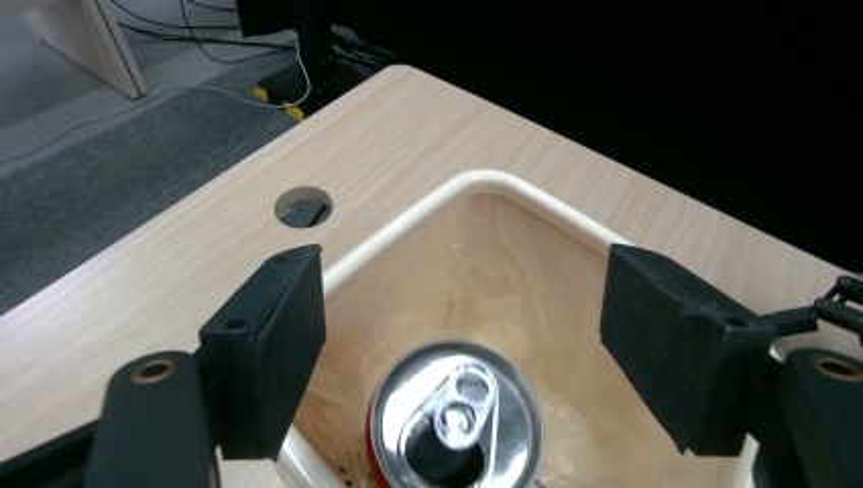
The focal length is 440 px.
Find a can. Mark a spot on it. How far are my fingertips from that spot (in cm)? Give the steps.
Where the fingertips would meet: at (469, 273), depth ≈ 11.4 cm
Can: at (454, 421), depth ≈ 13.7 cm
Forward = object depth - fingertip depth = 13.7 - 11.4 = 2.3 cm
Right of the fingertips ≈ -0.2 cm
Down from the fingertips ≈ 4.8 cm
Straight-line distance = √(forward² + right² + down²) = √(2.3² + (-0.2)² + 4.8²) = 5.3 cm
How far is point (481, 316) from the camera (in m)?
0.29
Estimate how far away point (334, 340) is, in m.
0.19
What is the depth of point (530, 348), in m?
0.28
